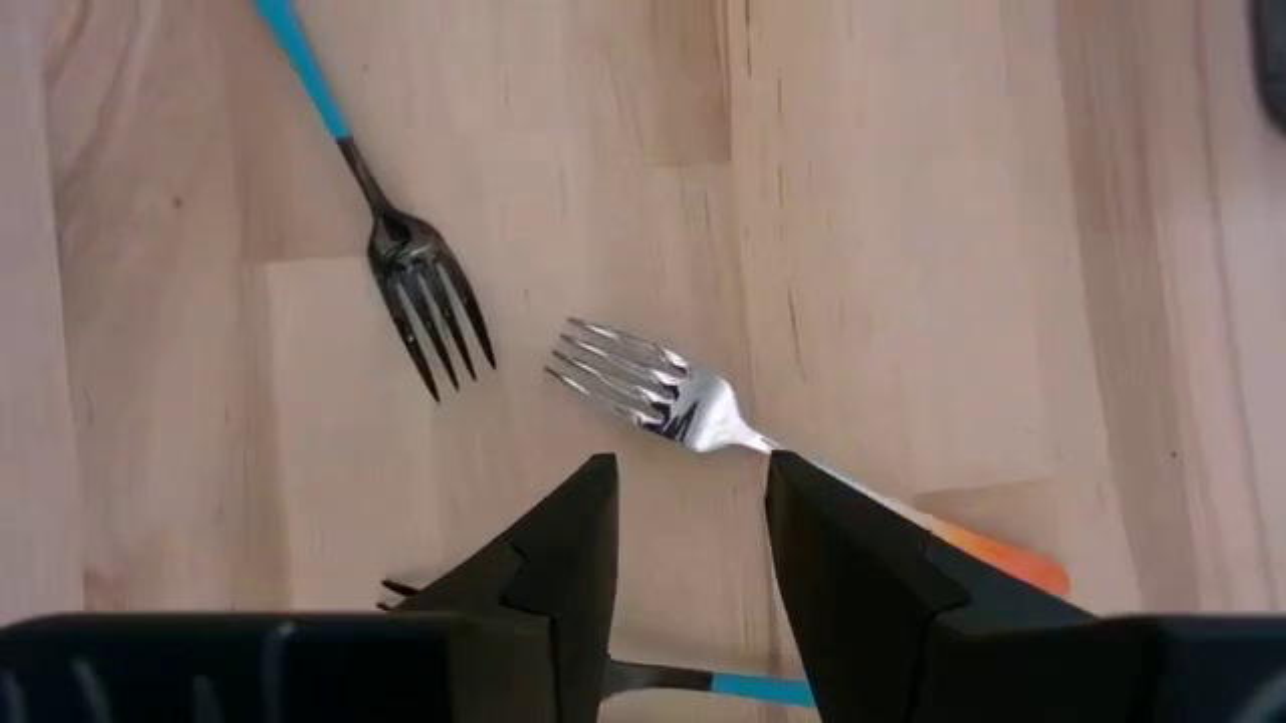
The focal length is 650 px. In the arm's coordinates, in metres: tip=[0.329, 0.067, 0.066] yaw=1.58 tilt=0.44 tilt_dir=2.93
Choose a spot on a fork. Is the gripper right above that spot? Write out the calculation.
Fork: at (672, 398)
Where the gripper would land: (649, 449)
Error right in the image ≈ 0.005 m
Error up in the image ≈ 0.014 m
Image right, in the arm's axes = (cos(yaw), sin(yaw)) = (cos(1.58), sin(1.58)) = (-0.009, 1.000)
Image up, in the arm's axes = (-sin(yaw), cos(yaw)) = (-1.000, -0.009)
Move = error right · image right + error up · image up = 0.005 · (-0.009, 1.000) + 0.014 · (-1.000, -0.009) = (-0.014, 0.005) m
Target = tip + move = (0.329, 0.067) + (-0.014, 0.005) = (0.315, 0.072) m
Distance to move = √((-0.014)² + 0.005²) = 0.015 m
Lined up (within 0.02 m)? 0.015 < 0.02, so yes
